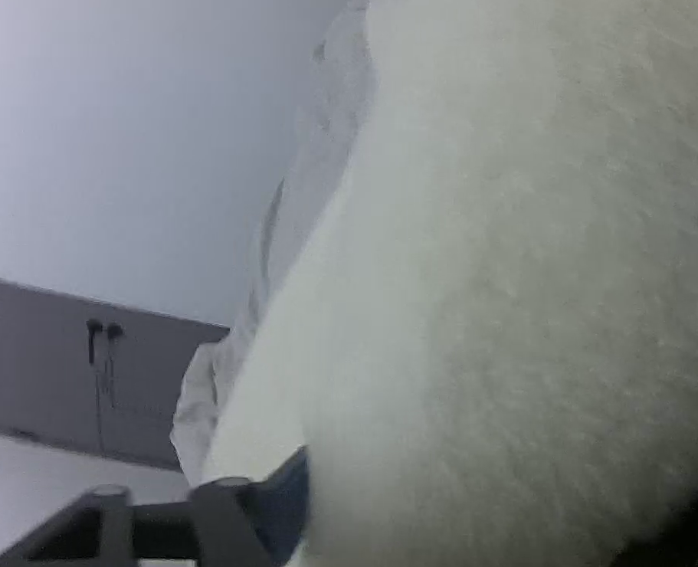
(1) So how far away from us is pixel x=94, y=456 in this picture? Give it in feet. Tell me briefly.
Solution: The camera is 7.2 feet from pixel x=94, y=456.
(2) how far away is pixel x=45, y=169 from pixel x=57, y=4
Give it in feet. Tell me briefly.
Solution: I'd say 1.4 feet.
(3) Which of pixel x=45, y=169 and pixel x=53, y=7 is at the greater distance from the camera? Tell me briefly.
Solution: Pixel x=45, y=169, by depth.
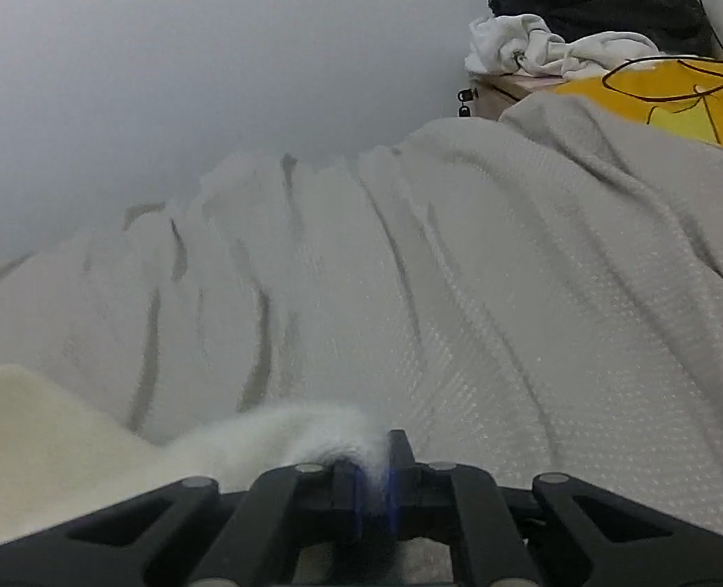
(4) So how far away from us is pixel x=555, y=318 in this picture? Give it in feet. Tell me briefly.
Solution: The camera is 0.9 feet from pixel x=555, y=318.
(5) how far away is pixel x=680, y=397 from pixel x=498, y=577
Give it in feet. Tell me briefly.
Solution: I'd say 0.7 feet.
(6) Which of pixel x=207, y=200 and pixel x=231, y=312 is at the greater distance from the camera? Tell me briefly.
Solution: Pixel x=207, y=200, by depth.
